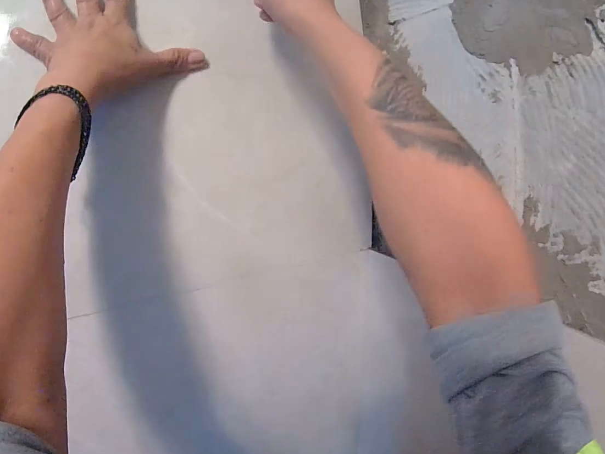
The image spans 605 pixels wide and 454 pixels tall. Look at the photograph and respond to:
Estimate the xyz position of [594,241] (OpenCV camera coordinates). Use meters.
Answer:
(0.244, 0.004, 0.204)

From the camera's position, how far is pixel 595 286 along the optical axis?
204mm

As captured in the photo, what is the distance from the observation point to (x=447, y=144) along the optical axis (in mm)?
190

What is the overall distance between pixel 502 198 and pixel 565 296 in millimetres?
147

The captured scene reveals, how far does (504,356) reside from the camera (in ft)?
0.473

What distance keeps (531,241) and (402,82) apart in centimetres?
19.0

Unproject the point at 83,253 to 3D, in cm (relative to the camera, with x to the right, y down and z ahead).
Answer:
(-20.2, 2.0, 26.6)

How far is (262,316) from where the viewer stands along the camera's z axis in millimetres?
406

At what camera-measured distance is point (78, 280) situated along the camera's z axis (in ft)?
0.867

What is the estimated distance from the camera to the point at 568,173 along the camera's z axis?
0.220 metres

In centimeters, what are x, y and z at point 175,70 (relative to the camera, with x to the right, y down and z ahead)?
(-11.9, -15.4, 28.4)

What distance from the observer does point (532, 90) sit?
0.779ft

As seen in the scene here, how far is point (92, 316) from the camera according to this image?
0.910ft

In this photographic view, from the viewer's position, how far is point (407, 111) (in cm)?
20.0
